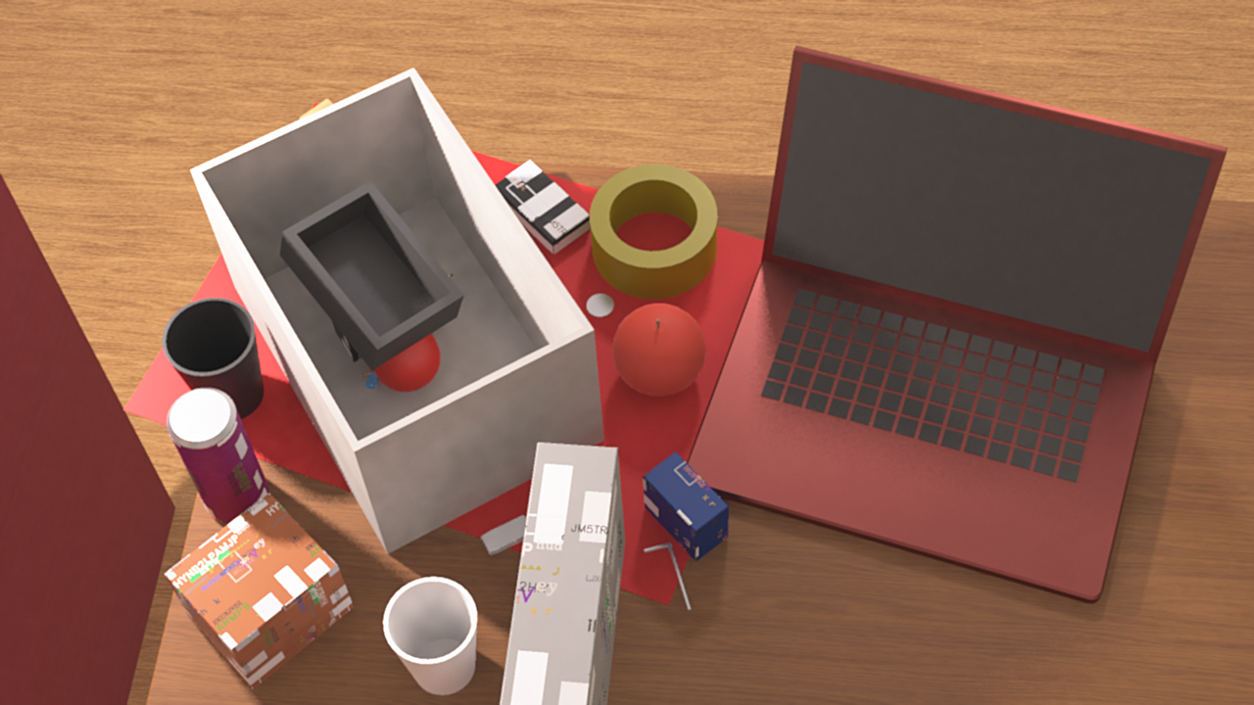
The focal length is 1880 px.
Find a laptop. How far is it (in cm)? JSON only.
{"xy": [955, 321], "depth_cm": 158.8}
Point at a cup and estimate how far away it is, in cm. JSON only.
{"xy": [434, 633], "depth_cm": 145.3}
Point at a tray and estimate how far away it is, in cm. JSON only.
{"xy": [370, 274], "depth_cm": 155.1}
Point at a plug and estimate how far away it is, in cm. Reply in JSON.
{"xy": [505, 536], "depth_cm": 150.2}
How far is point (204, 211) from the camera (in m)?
2.68
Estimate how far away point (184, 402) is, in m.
1.43
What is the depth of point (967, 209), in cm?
153.1
